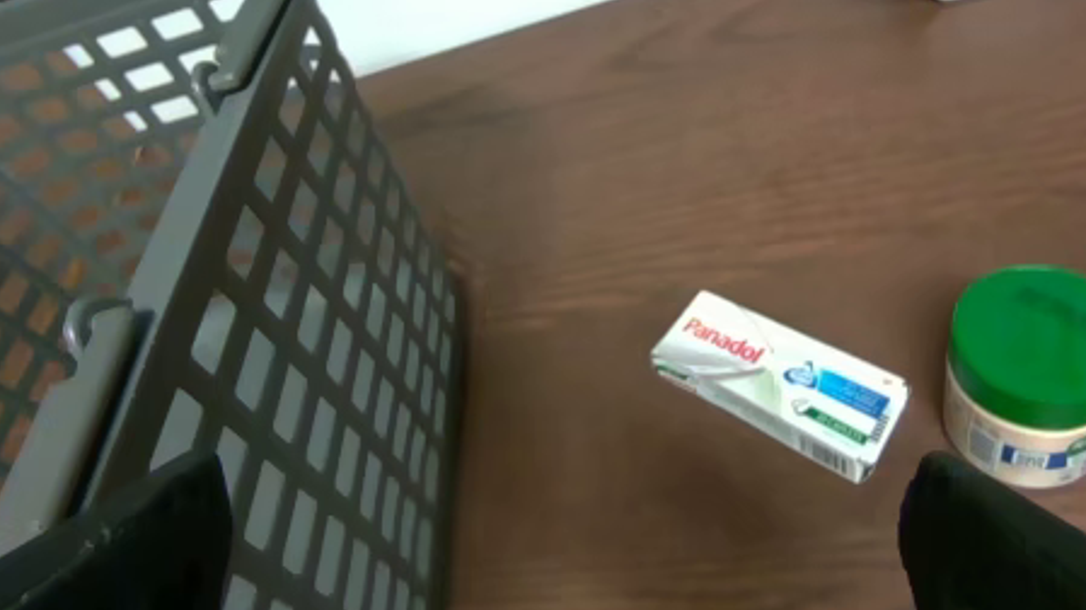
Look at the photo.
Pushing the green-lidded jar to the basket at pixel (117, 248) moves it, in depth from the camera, farther
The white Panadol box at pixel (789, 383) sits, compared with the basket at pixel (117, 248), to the right in the photo.
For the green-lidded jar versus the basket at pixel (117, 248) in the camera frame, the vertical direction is down.
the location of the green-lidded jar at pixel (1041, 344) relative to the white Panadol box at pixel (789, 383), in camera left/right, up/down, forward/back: 77 mm to the right, 32 mm up and 80 mm back
